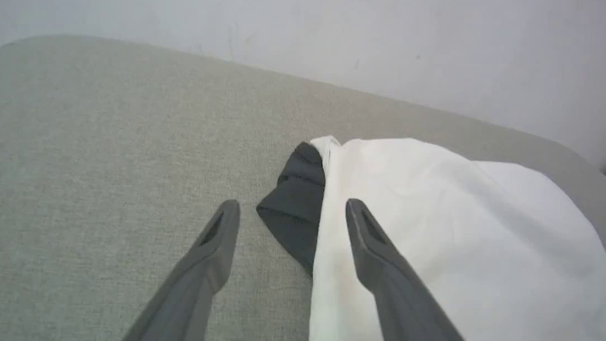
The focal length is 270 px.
Of point x=398, y=230 and point x=108, y=23, the shallower in depth is point x=398, y=230.
Point x=462, y=320 and point x=108, y=23 sit about 67.6cm from each other.
As for point x=94, y=16 and point x=88, y=142, the farther away is point x=94, y=16.
Point x=462, y=320 is at a depth of 17.5cm.
